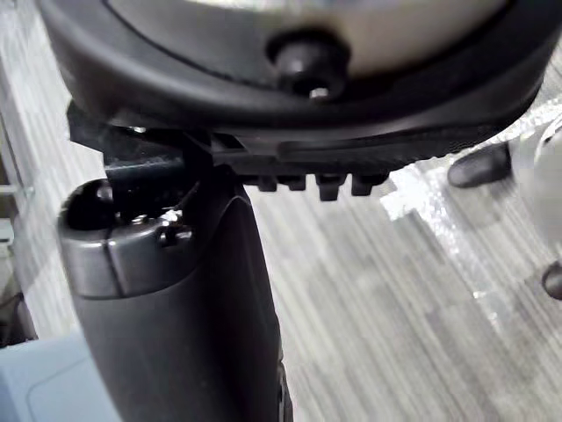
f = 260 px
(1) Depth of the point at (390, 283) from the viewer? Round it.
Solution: It's 65 centimeters away.
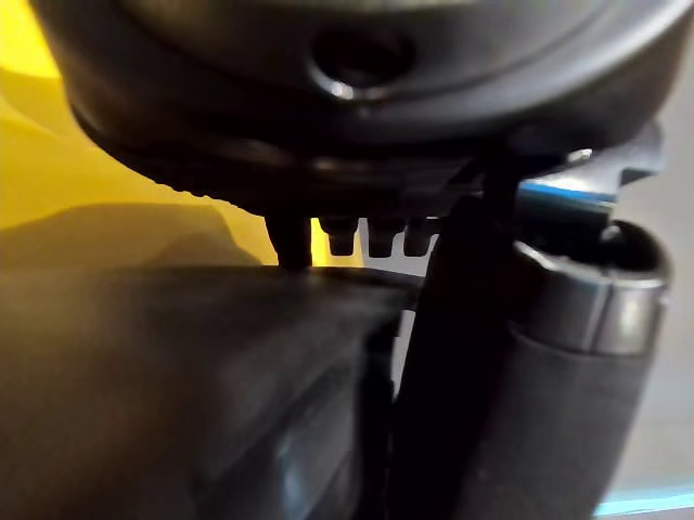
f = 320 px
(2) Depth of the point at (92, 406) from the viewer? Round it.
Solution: It's 9 centimeters away.
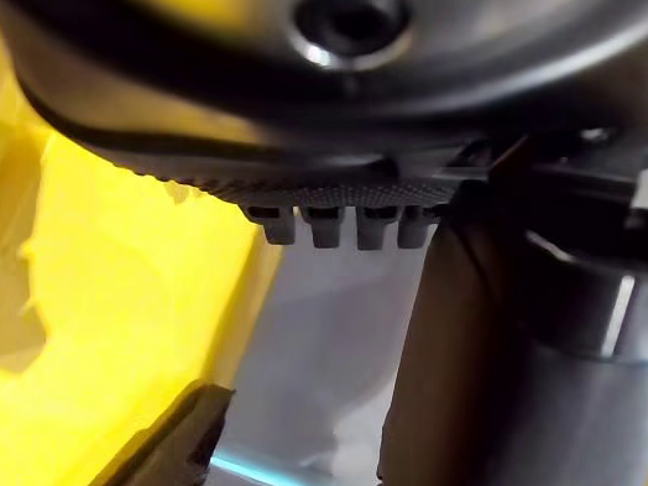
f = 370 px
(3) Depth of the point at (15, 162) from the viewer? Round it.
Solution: It's 11 centimeters away.
